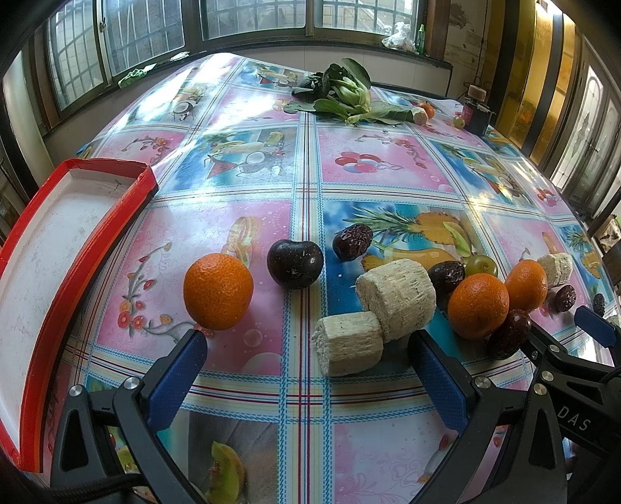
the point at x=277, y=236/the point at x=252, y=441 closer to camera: The point at x=252, y=441.
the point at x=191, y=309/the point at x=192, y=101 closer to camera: The point at x=191, y=309.
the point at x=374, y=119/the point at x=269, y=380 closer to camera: The point at x=269, y=380.
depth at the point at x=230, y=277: 3.9 in.
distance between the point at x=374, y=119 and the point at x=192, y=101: 10.8 in.
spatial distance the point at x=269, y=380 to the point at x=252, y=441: 1.2 in.
